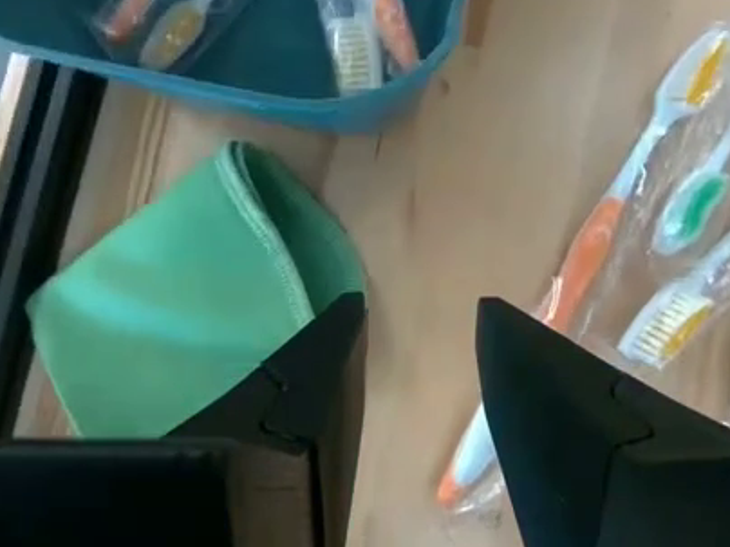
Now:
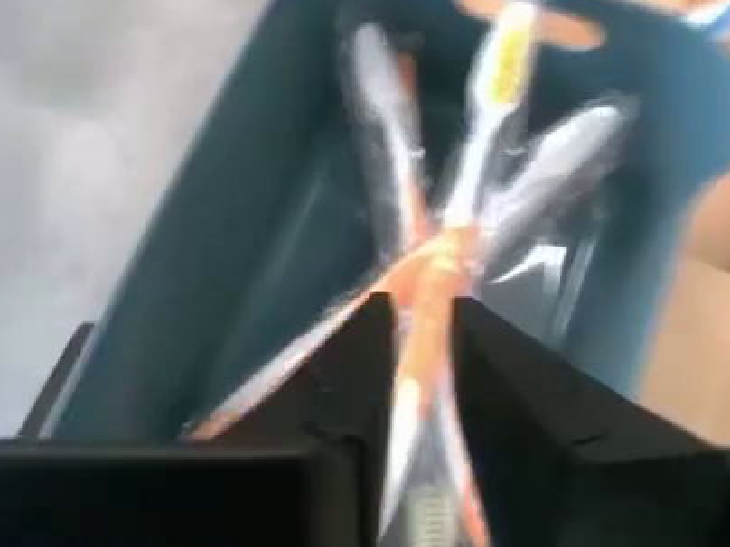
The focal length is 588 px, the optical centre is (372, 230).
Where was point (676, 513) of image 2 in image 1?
on the gripper
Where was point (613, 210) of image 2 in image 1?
out of view
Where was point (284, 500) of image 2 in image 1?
on the gripper
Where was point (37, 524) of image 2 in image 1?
on the gripper
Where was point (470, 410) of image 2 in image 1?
on the gripper
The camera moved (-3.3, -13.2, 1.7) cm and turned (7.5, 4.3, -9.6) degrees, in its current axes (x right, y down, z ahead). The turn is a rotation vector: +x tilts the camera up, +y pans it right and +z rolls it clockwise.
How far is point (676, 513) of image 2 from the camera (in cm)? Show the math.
Same point in image 1: it moves with the camera, so can't triangulate
Depth by eye ≈ 4.1 cm
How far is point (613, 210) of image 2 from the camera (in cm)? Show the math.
Same point in image 1: out of view, so can't triangulate
Depth by eye ≈ 21.9 cm
